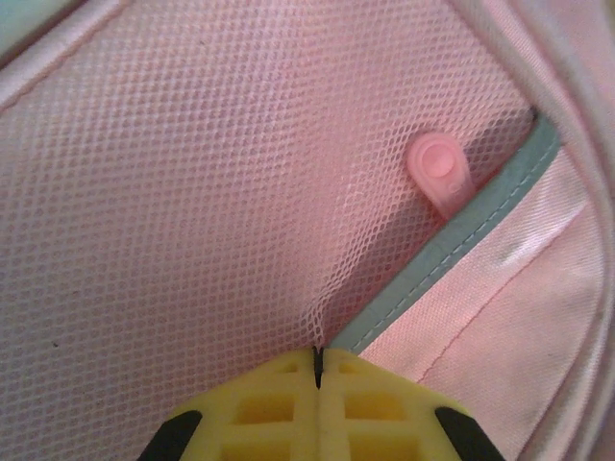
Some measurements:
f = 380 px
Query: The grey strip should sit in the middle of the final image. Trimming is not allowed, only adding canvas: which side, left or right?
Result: right
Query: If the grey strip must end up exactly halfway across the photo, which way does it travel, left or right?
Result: left
